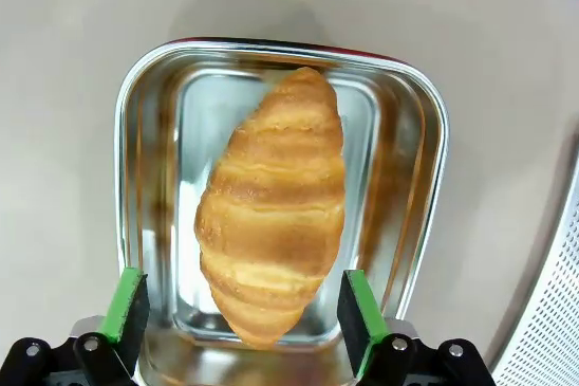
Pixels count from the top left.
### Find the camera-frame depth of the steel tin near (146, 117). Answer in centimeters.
Approximately 15.6 cm

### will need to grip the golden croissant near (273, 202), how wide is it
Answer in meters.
Approximately 0.061 m

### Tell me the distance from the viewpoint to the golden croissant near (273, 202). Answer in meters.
Approximately 0.149 m

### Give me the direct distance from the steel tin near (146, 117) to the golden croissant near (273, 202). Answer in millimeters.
Approximately 63 mm

